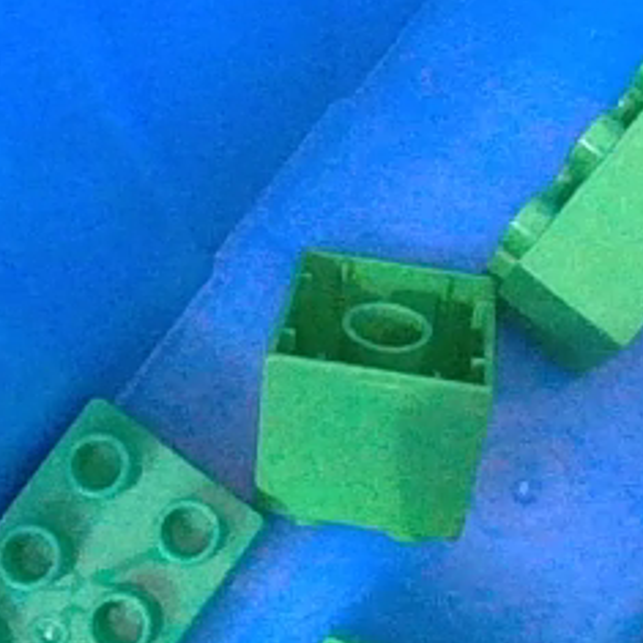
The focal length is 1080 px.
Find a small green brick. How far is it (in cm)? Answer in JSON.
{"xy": [376, 400], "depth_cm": 14.7}
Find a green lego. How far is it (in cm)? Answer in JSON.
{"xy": [589, 258], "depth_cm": 14.7}
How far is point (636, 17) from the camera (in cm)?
18.4
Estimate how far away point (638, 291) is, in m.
0.15
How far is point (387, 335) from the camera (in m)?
0.16
